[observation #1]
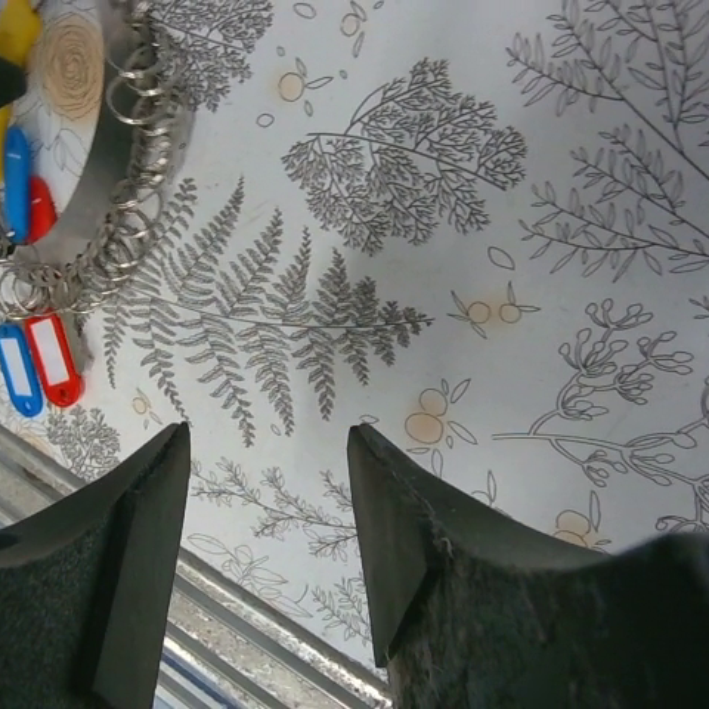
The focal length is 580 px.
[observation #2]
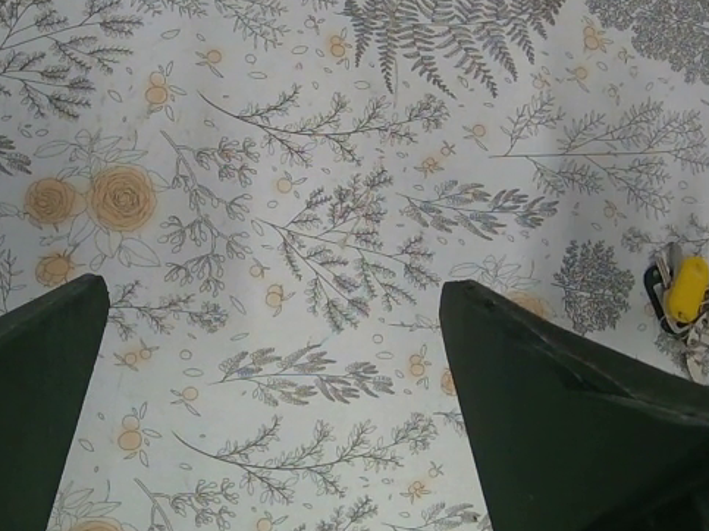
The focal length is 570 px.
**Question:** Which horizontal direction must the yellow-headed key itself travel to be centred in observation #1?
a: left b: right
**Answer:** b

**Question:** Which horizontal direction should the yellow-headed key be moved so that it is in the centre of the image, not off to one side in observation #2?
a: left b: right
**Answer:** a

